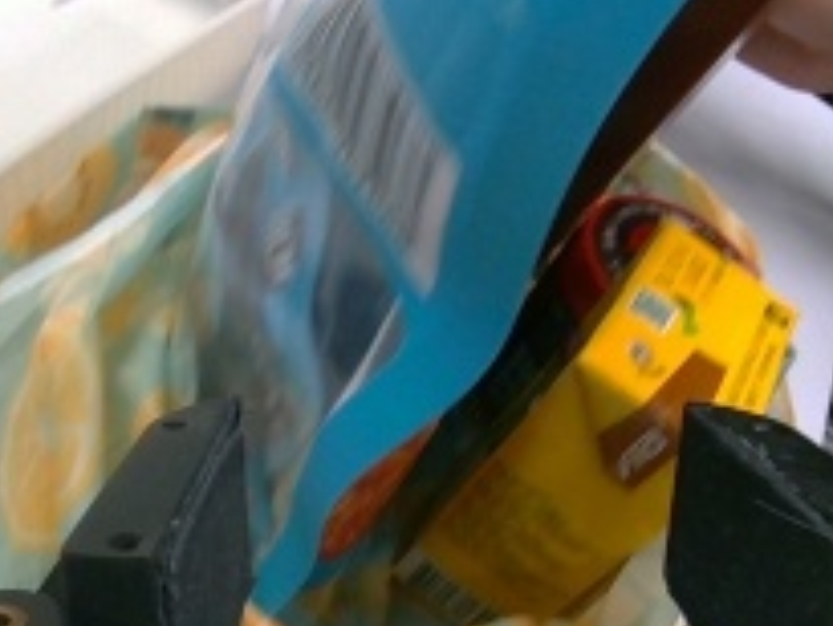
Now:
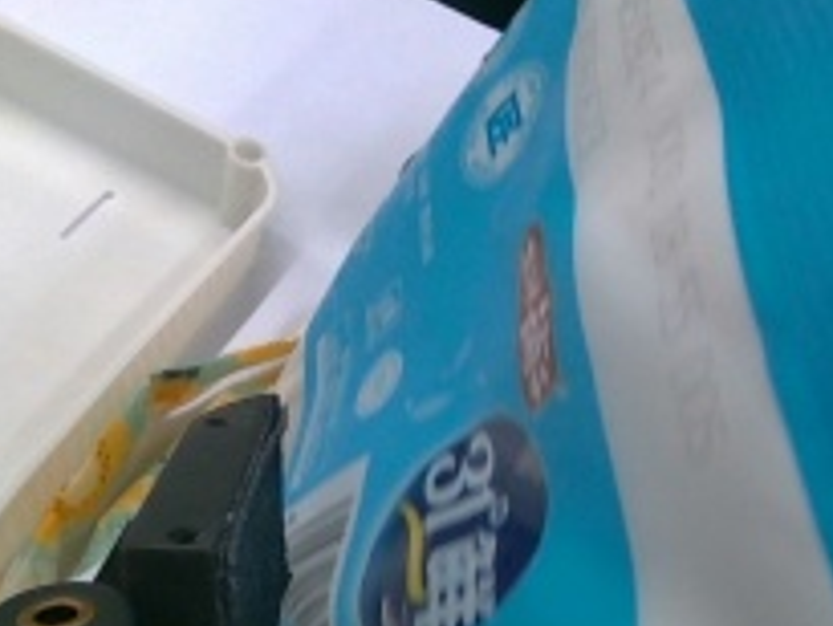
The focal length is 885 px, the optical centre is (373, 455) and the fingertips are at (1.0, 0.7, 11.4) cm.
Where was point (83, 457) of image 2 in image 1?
[62, 172]
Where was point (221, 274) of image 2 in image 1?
[217, 39]
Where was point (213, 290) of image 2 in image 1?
[208, 59]
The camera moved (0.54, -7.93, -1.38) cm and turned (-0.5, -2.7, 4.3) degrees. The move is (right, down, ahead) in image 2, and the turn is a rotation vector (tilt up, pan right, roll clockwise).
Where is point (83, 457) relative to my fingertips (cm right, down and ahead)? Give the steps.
Same point in image 1: (62, 172)
Lens distortion: small
Without the rotation = (62, 172) rotated by (0.5, 2.7, -4.3) degrees = (87, 190)
Parallax in y = 190 - 457 = -267 px
Pixels from centre = 190 - 455 = -265 px
Depth = (focal length × move down - pixels from centre × move ahead) / parallax = (885 × (-7.93) - (-265) × (-1.38)) / (-267) = (-7018.05 - 365.7) / (-267) = -7383.75 / (-267) = 27.7 cm
Right of the camera = (x - centre x) × depth / focal length = (83 - 373) × 27.7 / 885 = -9.1 cm
Down from the camera = (y - centre y) × depth / focal length = (457 - 455) × 27.7 / 885 = 0.1 cm
Offset = (right, down, depth) - fingertips = (-9.1, 0.1, 27.7) - (1.0, 0.7, 11.4) = (-10.1, -0.6, 16.3) cm
Between the fingers? no
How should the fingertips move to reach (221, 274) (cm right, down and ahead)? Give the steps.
Same point in image 1: (217, 39)
Lens distortion: small
Without the rotation = (217, 39) rotated by (0.5, 2.7, -4.3) degrees = (228, 44)
Parallax in y = 44 - 274 = -230 px
Pixels from centre = 44 - 455 = -411 px
Depth = (focal length × move down - pixels from centre × move ahead) / parallax = (885 × (-7.93) - (-411) × (-1.38)) / (-230) = (-7018.05 - 567.18) / (-230) = -7585.23 / (-230) = 33.0 cm
Right of the camera = (x - centre x) × depth / focal length = (221 - 373) × 33.0 / 885 = -5.7 cm
Down from the camera = (y - centre y) × depth / focal length = (274 - 455) × 33.0 / 885 = -6.7 cm
Offset = (right, down, depth) - fingertips = (-5.7, -6.7, 33.0) - (1.0, 0.7, 11.4) = (-6.7, -7.4, 21.6) cm
Between the fingers? no
